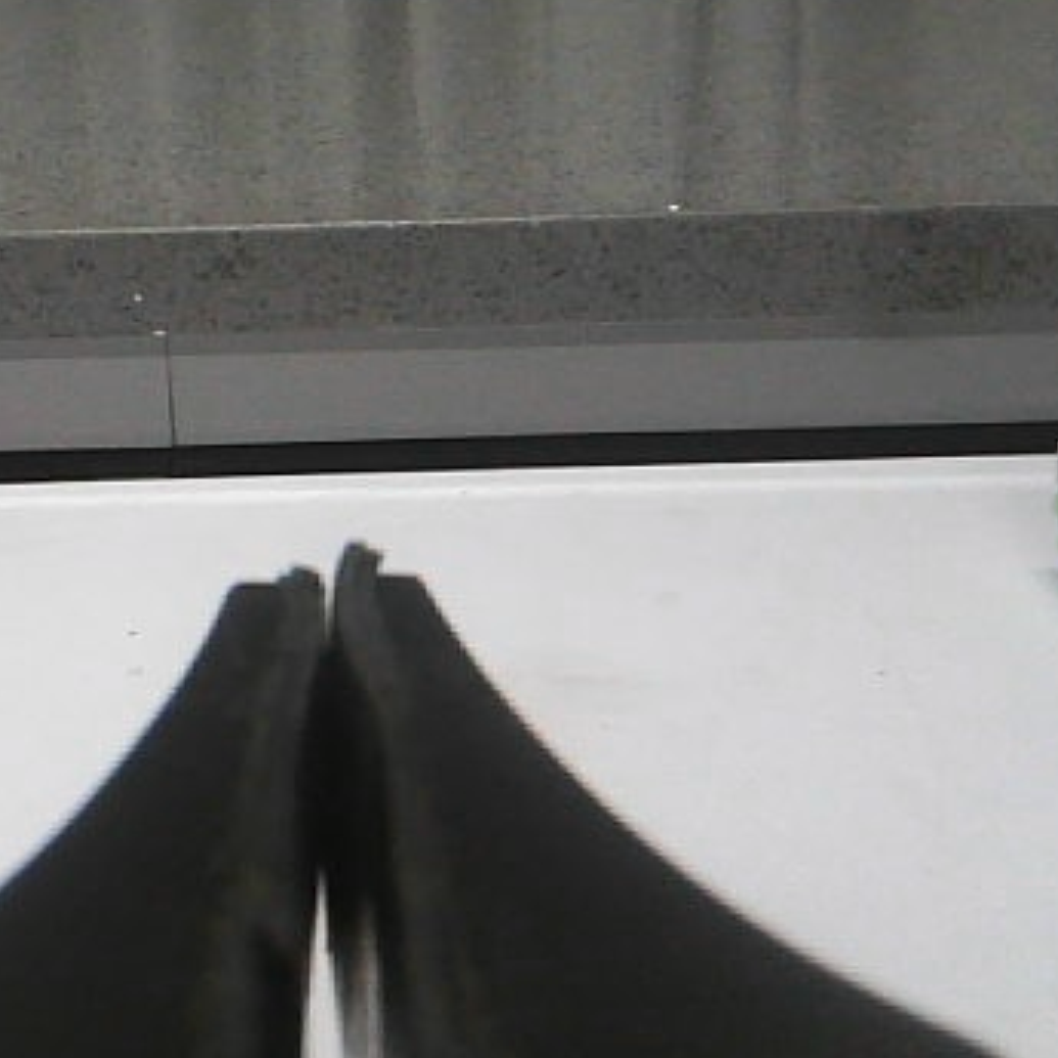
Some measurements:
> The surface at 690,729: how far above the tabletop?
Its height is 0.0 cm.
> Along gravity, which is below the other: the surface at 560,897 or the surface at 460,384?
It's the surface at 460,384.
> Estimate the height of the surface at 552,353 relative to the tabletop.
It's 4.1 cm up.
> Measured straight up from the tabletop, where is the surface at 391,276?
It's 7.7 cm up.
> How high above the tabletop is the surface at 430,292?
Its height is 7.1 cm.
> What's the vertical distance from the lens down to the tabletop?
It's 26.2 cm up.
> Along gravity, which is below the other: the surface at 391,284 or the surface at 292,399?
The surface at 292,399 is lower.
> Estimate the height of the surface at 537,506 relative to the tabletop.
It's 0.0 cm up.
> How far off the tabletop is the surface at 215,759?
Its height is 20.3 cm.
